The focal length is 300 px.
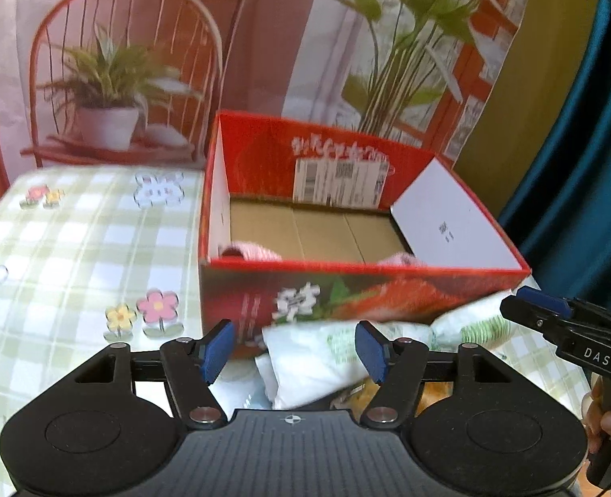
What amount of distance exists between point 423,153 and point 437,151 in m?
0.224

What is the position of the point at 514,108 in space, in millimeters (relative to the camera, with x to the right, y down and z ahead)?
(492, -328, 517)

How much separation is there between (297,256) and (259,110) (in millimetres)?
305

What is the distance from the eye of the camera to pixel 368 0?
0.360 metres

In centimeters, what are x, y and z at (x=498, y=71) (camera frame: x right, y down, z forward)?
(40.4, -36.6, 44.5)

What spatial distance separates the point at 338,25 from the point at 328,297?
0.448 meters

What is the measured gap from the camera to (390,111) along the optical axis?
1.685 feet

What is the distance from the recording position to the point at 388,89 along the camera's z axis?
0.482m

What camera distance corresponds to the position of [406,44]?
41.8 cm

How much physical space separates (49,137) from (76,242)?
393 mm

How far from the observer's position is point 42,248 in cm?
25.8

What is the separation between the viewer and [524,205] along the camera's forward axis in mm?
674

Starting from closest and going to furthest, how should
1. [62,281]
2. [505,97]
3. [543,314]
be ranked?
[543,314] → [62,281] → [505,97]

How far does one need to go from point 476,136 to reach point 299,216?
47.7 centimetres

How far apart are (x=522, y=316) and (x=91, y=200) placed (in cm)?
50.9

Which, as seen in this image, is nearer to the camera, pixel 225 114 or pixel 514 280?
pixel 514 280

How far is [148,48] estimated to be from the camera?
374mm

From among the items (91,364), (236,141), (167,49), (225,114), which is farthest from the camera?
(167,49)

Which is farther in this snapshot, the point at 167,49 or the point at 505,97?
the point at 505,97

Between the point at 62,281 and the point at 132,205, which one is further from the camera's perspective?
the point at 132,205

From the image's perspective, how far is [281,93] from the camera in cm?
48.0

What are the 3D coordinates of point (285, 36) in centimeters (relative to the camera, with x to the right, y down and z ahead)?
(-2.9, -34.7, 40.2)

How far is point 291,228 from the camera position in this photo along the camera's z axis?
1.282 ft
